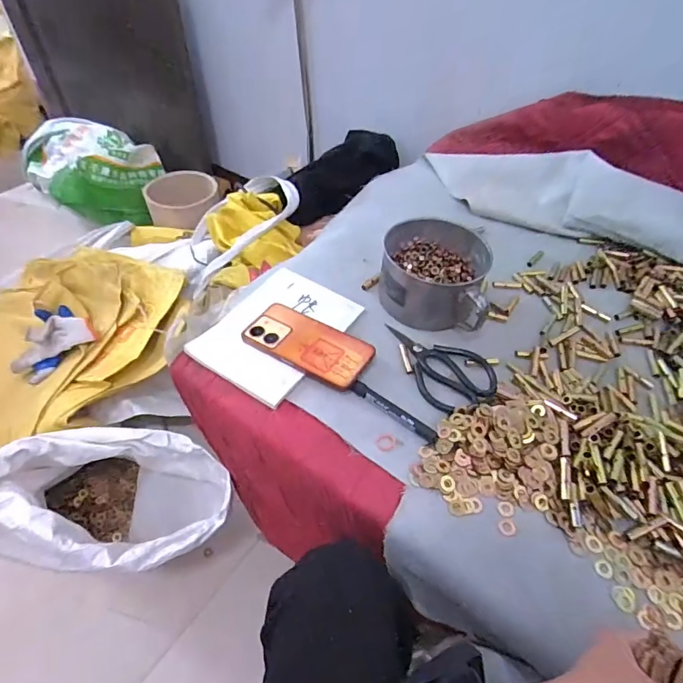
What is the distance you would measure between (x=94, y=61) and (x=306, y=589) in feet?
5.112

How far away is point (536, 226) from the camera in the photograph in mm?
754

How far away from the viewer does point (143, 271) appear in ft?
3.459

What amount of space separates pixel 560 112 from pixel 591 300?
34.7 cm

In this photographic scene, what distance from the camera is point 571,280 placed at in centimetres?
67.9

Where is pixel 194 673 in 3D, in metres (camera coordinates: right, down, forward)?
(-0.237, 0.535, 0.720)

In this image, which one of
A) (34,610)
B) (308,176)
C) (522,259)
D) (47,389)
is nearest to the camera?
(522,259)

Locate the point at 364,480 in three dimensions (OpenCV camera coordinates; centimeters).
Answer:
(2.4, 14.5, 46.7)

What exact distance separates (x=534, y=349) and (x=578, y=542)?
237mm

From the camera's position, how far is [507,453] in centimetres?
48.6

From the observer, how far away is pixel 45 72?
142.0 cm

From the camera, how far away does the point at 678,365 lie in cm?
57.9

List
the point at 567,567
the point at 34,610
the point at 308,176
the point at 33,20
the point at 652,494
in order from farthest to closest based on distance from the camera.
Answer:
the point at 33,20
the point at 308,176
the point at 34,610
the point at 652,494
the point at 567,567

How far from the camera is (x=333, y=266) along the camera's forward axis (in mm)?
704

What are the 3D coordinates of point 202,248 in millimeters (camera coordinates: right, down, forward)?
(-339, -226, 1091)

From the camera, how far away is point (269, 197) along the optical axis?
97.5 cm

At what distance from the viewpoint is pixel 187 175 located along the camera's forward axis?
1.325 meters

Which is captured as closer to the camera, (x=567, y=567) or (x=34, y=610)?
(x=567, y=567)

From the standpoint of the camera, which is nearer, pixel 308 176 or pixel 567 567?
pixel 567 567

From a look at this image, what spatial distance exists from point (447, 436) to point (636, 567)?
21.0 cm

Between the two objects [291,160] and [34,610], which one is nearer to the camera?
[34,610]

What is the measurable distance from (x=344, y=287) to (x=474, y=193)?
1.104 ft

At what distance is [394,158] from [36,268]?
0.934 m
